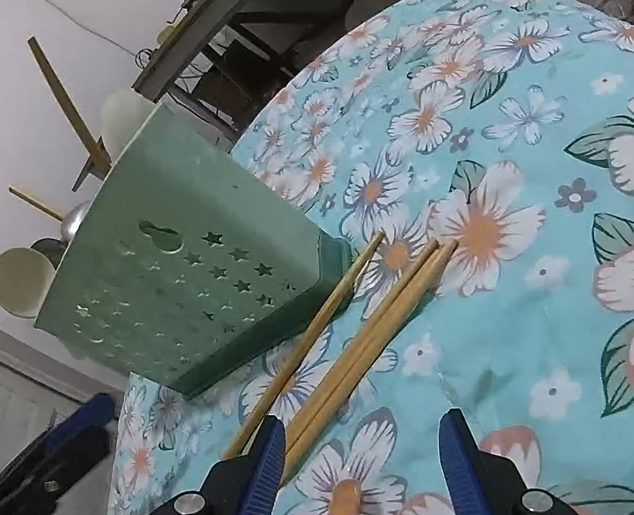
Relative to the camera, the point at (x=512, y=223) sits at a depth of 16.2 centimeters.
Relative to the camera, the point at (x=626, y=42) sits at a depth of 16.3 centimeters.
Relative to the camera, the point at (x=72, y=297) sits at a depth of 22.4 centimeters.
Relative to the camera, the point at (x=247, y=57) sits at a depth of 172.1 centimeters.
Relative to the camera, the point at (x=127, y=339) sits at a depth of 25.7 centimeters.
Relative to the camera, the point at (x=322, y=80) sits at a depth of 45.4 centimeters.
